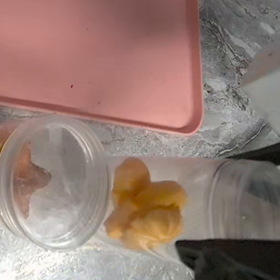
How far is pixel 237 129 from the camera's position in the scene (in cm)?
52.9

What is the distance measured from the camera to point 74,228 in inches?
7.98

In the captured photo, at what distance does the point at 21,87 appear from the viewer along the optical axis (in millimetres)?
314

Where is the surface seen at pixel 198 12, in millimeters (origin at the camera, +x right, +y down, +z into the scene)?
(68, -148, 485)

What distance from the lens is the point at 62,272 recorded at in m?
0.339

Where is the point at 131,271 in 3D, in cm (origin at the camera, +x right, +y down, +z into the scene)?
(-1.4, 11.4, 39.4)

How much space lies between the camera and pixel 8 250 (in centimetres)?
30.4

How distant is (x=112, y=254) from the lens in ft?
1.241

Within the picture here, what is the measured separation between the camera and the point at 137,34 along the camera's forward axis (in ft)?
1.384

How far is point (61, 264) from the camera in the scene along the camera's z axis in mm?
339

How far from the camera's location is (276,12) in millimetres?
629

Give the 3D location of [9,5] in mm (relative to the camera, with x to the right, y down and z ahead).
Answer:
(-114, -112, 308)
